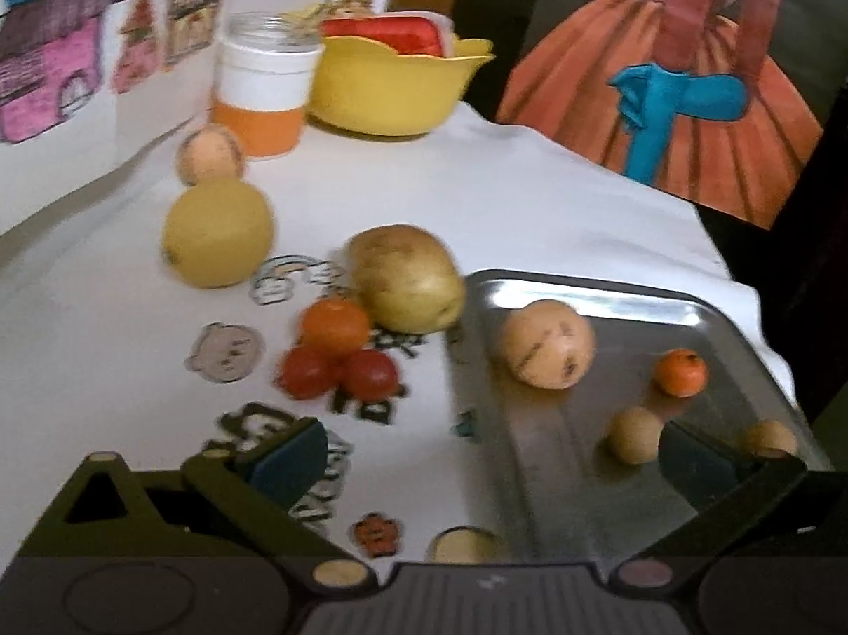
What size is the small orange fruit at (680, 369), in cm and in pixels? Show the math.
True size ≈ 2.7 cm
Edges: (680, 349), (680, 397)
Size in the image = 397 - 349 = 48 px
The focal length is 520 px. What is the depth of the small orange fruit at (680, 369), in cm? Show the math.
Depth = focal length · true size / size in the image = 520 · 2.7 / 48 = 29.2 cm
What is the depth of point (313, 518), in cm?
16.8
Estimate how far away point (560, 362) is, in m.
0.246
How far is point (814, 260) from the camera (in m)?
0.955
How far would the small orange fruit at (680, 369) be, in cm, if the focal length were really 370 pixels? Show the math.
Depth = focal length · true size / size in the image = 370 · 2.7 / 48 = 20.8 cm
